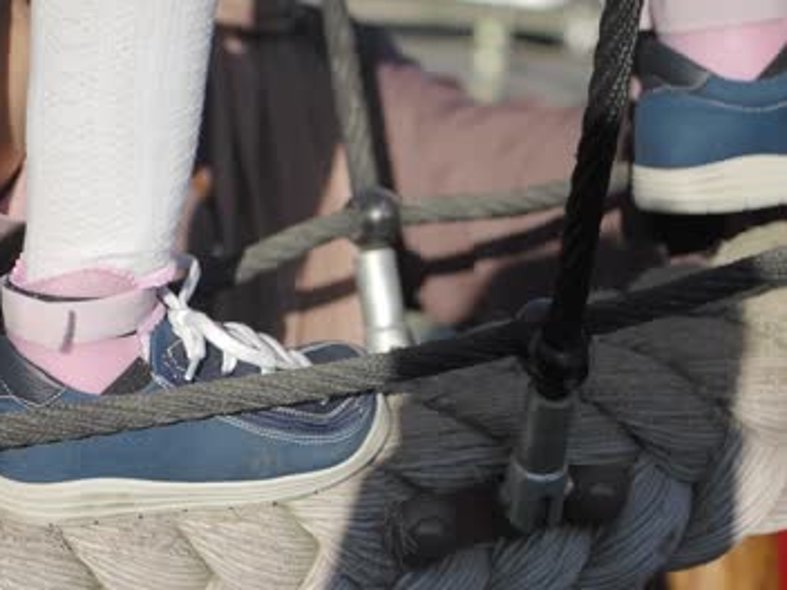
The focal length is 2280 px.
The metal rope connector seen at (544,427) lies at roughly 1.04 m from the camera.
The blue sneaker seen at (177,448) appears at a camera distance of 1.09 m.
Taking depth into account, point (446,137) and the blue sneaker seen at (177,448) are 0.65 m apart.
